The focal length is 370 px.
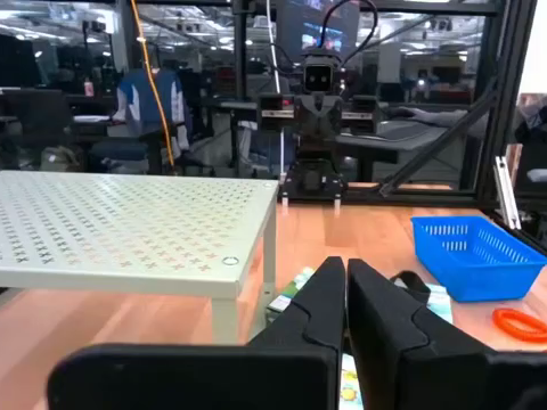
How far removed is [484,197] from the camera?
2.164 feet

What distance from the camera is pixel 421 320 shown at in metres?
0.07

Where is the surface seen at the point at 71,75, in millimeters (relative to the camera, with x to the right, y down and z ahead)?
(-1442, -928, 2777)

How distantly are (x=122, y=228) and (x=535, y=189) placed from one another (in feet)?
2.55

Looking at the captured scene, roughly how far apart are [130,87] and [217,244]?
6.893 feet

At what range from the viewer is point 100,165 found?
2.14 m

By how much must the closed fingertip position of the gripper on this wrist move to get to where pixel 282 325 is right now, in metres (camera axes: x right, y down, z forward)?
(-0.019, 0.001, -0.042)

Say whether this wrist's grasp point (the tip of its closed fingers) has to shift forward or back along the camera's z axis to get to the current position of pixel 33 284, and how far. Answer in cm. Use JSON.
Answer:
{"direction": "forward", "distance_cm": 11.4}

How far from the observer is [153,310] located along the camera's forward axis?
390 millimetres

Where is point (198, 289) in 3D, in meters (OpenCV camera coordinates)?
(-0.041, 0.048, 0.211)

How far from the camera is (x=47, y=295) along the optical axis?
1.374 feet

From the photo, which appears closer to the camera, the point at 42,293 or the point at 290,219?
the point at 42,293

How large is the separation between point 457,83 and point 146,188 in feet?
10.12

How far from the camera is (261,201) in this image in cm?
32.4

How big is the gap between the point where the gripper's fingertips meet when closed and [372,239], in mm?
454

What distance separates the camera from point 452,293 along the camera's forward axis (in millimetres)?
400

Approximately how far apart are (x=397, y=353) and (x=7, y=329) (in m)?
0.42

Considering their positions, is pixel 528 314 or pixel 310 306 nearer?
pixel 310 306

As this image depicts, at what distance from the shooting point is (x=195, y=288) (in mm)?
211

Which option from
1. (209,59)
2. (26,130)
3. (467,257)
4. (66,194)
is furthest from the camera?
(209,59)

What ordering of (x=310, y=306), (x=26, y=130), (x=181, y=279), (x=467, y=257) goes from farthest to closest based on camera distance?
(x=26, y=130) > (x=467, y=257) > (x=181, y=279) > (x=310, y=306)

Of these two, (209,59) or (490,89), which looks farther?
(209,59)

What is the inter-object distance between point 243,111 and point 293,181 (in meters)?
0.62

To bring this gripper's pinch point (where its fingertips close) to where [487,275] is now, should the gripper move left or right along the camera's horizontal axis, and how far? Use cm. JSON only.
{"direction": "right", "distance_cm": 21.1}

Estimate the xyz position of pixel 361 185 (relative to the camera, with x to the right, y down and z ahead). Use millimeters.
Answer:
(186, -42, 760)

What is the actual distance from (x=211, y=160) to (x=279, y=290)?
262.9cm

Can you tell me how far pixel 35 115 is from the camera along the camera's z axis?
184.2 centimetres
